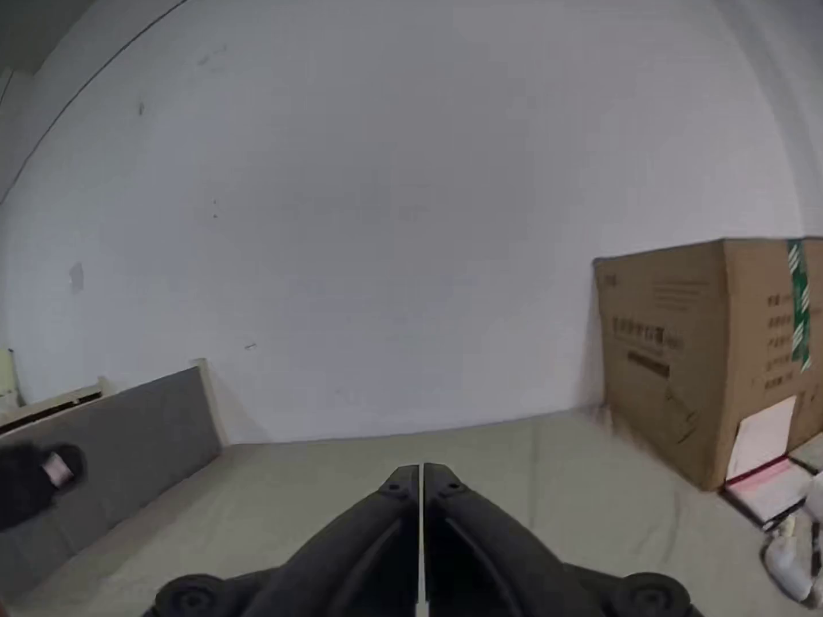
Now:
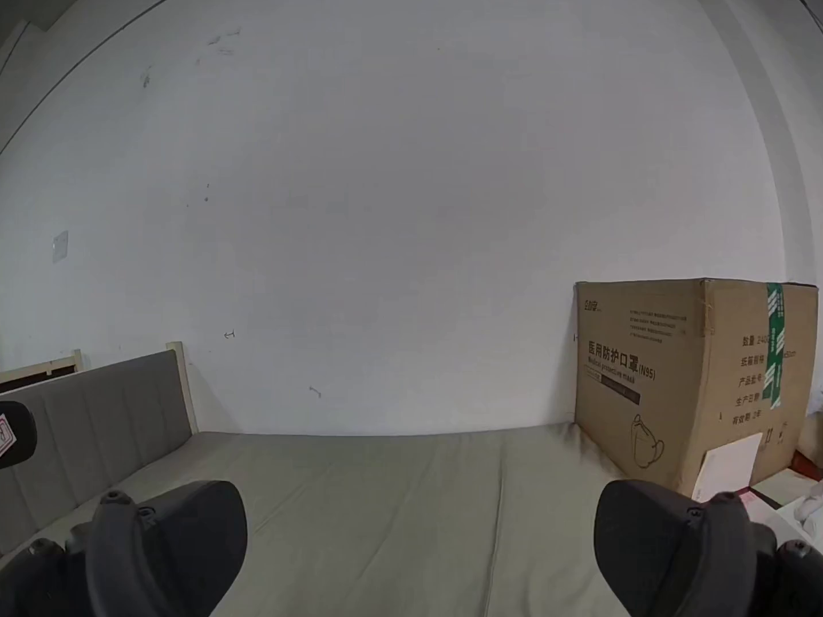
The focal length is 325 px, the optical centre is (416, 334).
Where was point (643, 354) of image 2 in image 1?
[669, 325]
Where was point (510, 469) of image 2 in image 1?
[543, 455]
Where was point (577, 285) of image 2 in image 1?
[595, 262]
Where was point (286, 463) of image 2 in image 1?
[318, 468]
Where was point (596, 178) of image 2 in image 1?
[601, 151]
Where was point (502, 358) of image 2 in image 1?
[526, 343]
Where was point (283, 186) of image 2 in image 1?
[289, 194]
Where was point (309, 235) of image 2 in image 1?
[320, 239]
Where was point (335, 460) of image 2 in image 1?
[367, 461]
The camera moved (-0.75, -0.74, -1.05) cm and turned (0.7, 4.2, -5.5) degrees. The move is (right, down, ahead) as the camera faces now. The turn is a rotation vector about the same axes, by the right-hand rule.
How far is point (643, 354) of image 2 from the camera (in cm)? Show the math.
Match in image 1: (669, 325)
Lens distortion: too large to triangulate
Depth by eye ≈ 64.3 cm
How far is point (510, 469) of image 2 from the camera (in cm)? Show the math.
Match in image 1: (543, 455)
Lens distortion: too large to triangulate
Depth by eye ≈ 80.1 cm
